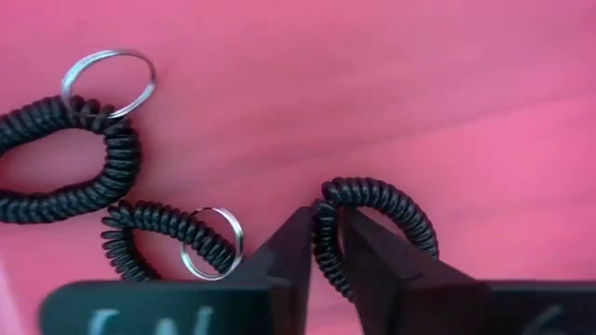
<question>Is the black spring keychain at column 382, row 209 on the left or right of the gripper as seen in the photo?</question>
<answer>right</answer>
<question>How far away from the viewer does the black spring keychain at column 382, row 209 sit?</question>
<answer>approximately 104 mm</answer>
